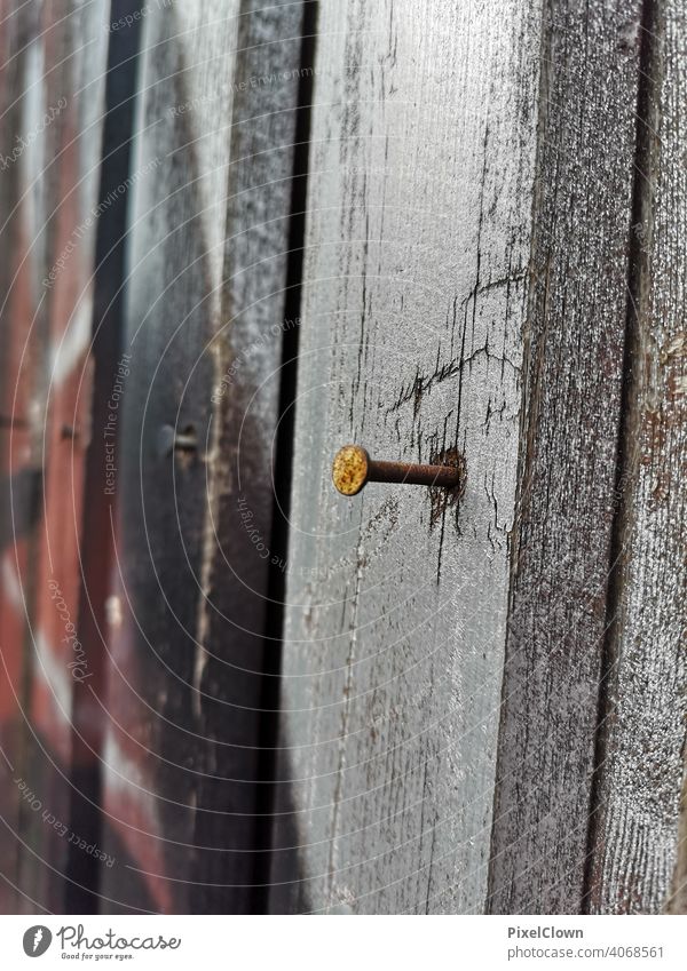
**Question:** So how far away from us is the rusty nail at (376, 471) in this picture (mm)?
**Answer:** 231

**Question:** Find out if pixel (413, 693) is farther than 200 mm from the camera
**Answer:** yes

**Question:** In this picture, how far from the camera is pixel (624, 166) (mm)?
**Answer:** 227

**Question:** How far away does pixel (565, 821) sit from the point where this was shot (mm)?
**Answer:** 228

